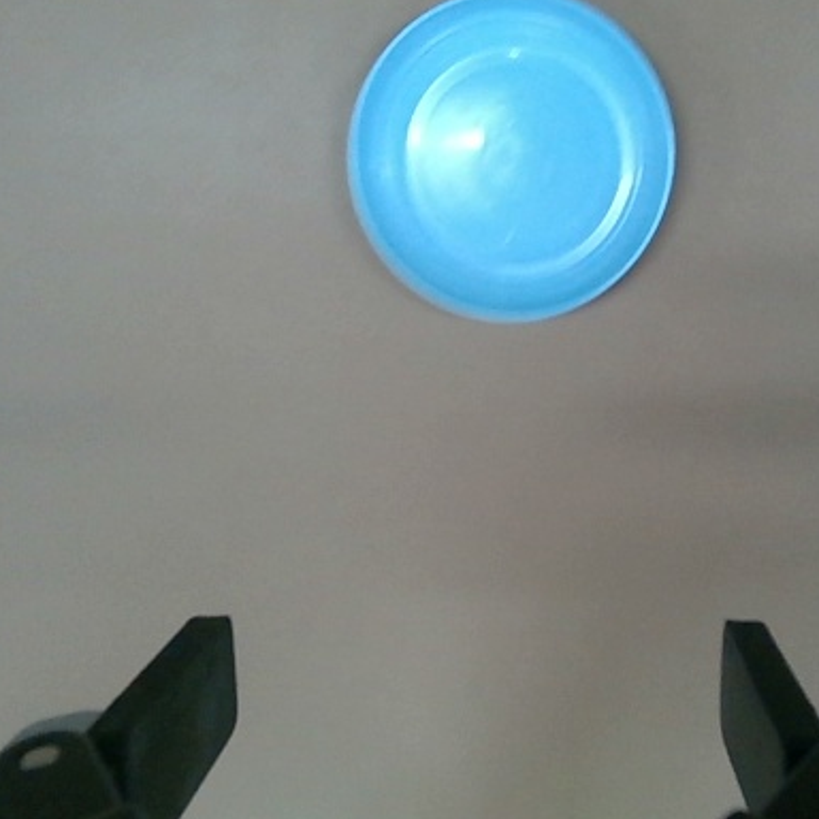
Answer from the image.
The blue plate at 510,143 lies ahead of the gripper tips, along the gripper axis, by 37.2 cm.
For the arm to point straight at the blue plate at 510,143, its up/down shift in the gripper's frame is 16.3 cm up.
